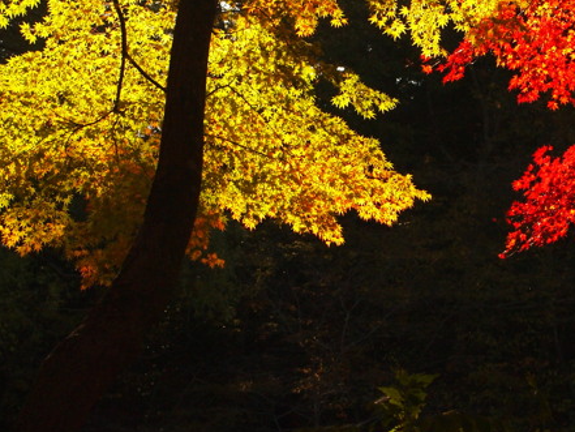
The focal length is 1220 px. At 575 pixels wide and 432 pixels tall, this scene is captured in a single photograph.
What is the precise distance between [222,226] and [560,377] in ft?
19.2

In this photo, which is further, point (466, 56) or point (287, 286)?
point (287, 286)

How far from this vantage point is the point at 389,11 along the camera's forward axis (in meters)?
7.58

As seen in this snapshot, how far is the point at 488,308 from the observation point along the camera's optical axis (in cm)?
1417

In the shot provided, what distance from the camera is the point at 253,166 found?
346 inches

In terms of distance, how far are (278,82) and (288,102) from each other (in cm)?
32

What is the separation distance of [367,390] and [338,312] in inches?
44.8

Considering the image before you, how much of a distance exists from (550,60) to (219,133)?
2.50 meters

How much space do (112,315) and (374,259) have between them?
31.5 feet

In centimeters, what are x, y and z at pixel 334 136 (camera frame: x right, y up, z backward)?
(34, 58, -886)

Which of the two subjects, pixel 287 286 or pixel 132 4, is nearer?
pixel 132 4

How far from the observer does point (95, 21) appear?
8.92 metres

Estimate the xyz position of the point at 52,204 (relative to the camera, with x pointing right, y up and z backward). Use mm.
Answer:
(-1761, 93, -9433)

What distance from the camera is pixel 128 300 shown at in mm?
5062

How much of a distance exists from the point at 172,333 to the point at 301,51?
830 cm

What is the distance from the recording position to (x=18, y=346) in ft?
50.9

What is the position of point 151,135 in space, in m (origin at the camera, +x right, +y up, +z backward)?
(-1.00, 0.60, -9.15)

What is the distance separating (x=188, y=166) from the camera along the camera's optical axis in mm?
5236

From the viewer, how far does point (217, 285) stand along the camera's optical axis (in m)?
14.7

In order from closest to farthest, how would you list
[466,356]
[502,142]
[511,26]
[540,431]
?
[540,431], [511,26], [466,356], [502,142]

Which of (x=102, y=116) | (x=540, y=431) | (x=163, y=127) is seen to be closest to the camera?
(x=540, y=431)

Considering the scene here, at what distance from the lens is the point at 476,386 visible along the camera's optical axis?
13.8 meters

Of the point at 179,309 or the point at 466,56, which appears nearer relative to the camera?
the point at 466,56
